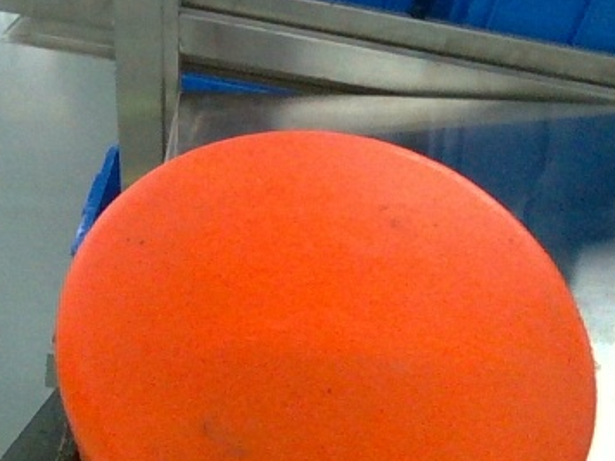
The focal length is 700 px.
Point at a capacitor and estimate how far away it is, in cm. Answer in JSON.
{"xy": [327, 375], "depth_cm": 6.0}
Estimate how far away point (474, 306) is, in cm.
6.2
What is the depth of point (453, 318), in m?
0.06
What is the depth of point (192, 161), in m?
0.07
